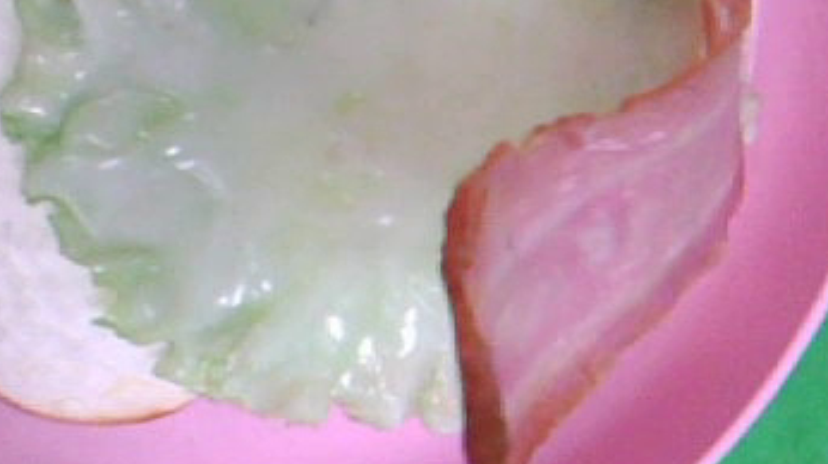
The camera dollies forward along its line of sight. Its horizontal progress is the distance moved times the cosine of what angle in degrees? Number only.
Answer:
66
